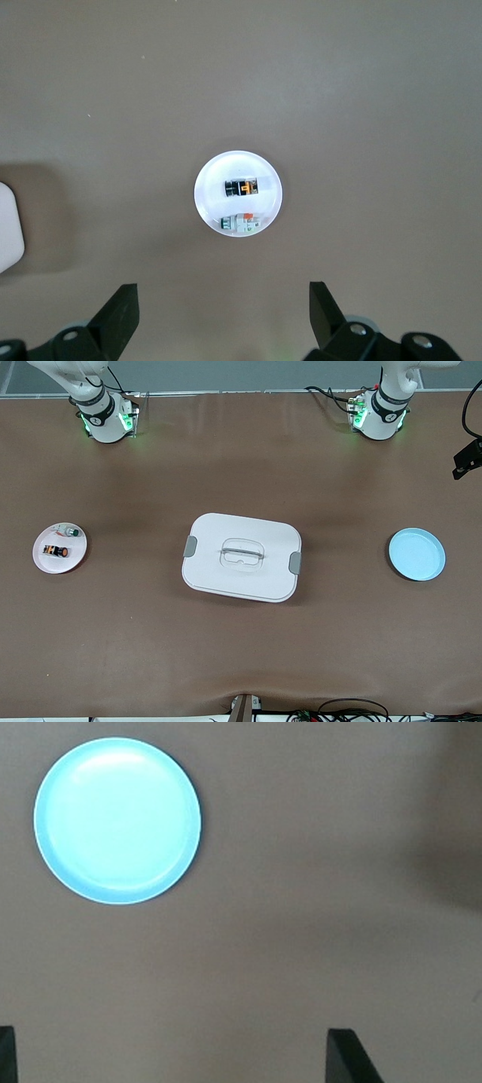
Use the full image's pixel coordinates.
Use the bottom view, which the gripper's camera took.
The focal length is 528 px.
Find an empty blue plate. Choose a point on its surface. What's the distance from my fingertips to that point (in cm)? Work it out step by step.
Where the fingertips would meet: at (170, 1058), depth ~ 16.4 cm
Empty blue plate: at (118, 820), depth ~ 59.7 cm
Ahead = object depth - fingertip depth = 59.7 - 16.4 = 43.3 cm
Right of the fingertips ~ -8.6 cm
Down from the fingertips ~ -10.6 cm
Distance = sqrt(ahead**2 + right**2 + down**2) = sqrt(43.3**2 + (-8.6)**2 + (-10.6)**2) = 45.4 cm
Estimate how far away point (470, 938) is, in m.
0.617
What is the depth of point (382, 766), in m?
0.587
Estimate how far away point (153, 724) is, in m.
0.583
